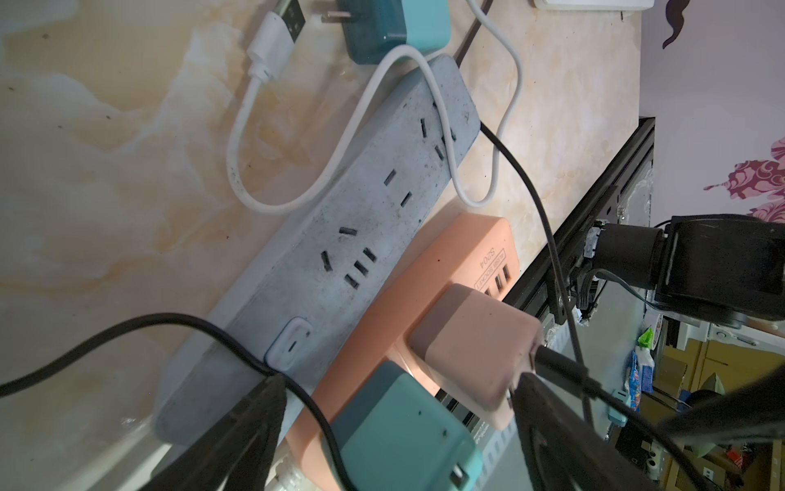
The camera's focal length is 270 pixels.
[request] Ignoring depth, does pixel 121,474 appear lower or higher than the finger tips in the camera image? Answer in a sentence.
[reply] In the camera image, pixel 121,474 appears lower than the finger tips.
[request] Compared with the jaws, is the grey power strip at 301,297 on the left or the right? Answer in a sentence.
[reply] The lateral correction needed for the grey power strip at 301,297 is to the left.
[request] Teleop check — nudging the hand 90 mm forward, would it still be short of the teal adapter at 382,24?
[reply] no
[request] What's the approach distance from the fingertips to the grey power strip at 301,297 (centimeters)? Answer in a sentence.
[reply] For the fingertips to be even with the grey power strip at 301,297, the arm must advance 1.5 cm.
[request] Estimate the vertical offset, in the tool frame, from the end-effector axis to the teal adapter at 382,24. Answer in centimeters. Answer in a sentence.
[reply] In the gripper frame, the vertical correction needed to align with the teal adapter at 382,24 is 10.9 cm up.
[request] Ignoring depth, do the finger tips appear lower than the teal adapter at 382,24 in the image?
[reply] Yes.
